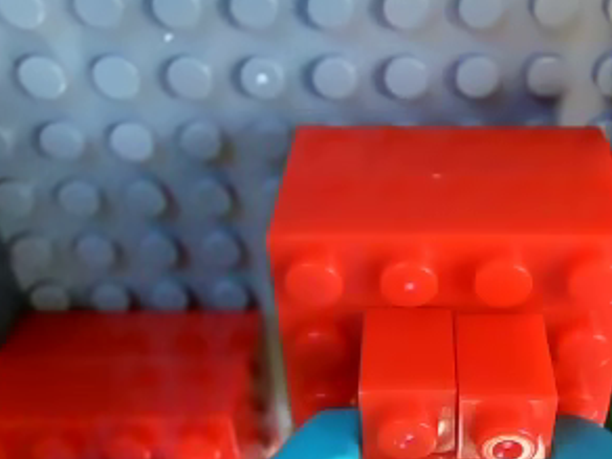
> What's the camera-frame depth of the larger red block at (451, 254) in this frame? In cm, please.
Estimated at 5.8 cm.
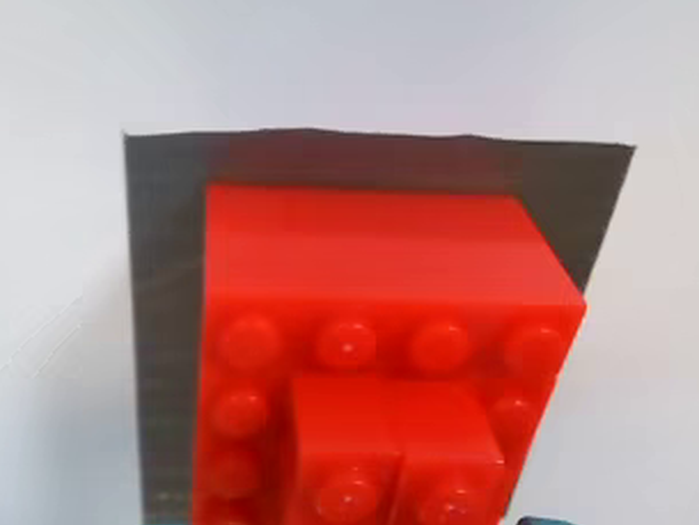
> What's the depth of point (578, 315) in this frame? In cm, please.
Estimated at 6.9 cm.
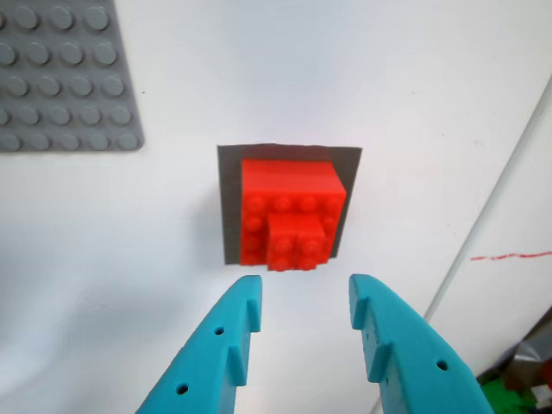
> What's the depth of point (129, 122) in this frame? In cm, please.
Estimated at 8.6 cm.
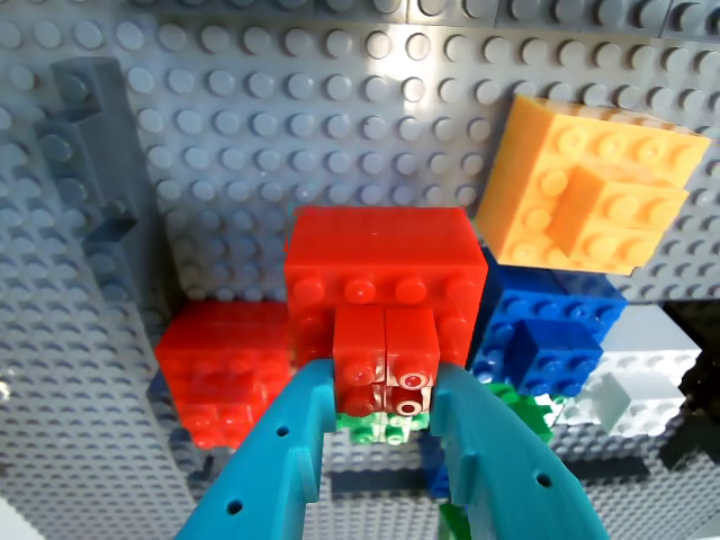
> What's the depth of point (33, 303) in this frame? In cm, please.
Estimated at 10.4 cm.
